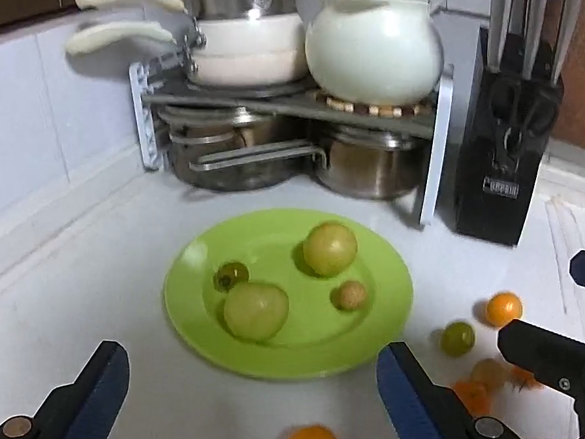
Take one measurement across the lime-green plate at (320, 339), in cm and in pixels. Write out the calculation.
Real span: about 21.7 cm
Edges: (164, 294), (412, 294)
Span in pixels = 412 - 164 = 248 px
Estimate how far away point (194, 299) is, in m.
0.346
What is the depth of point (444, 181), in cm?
53.1
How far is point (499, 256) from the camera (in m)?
0.392
